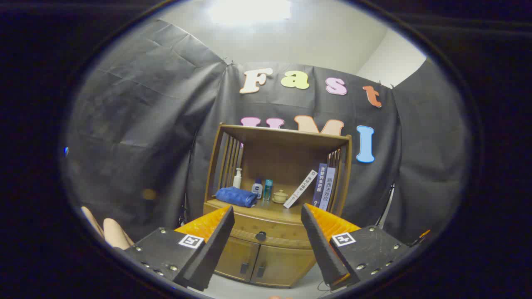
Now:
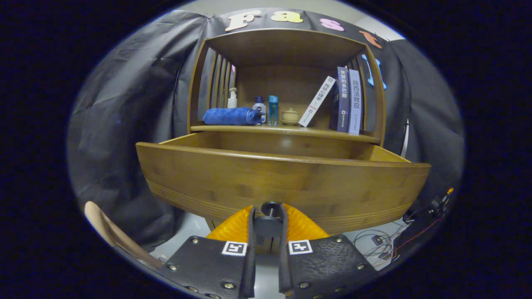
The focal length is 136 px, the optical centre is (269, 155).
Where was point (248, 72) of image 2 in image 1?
[253, 150]
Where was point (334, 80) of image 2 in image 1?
[316, 174]
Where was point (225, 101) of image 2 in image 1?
[232, 177]
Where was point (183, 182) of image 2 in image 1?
hidden
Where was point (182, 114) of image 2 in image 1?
[196, 175]
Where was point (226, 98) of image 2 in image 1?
[233, 175]
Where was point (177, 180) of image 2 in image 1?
hidden
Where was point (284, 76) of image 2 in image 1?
[281, 159]
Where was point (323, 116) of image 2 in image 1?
[307, 194]
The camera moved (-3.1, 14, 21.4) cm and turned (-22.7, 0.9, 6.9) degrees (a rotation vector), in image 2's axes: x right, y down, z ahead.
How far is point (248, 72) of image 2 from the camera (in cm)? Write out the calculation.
Match in image 1: (253, 150)
Lens distortion: too large to triangulate
Depth by eye: about 56.8 cm
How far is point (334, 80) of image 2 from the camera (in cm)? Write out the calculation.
Match in image 1: (316, 174)
Lens distortion: too large to triangulate
Depth by eye: about 37.6 cm
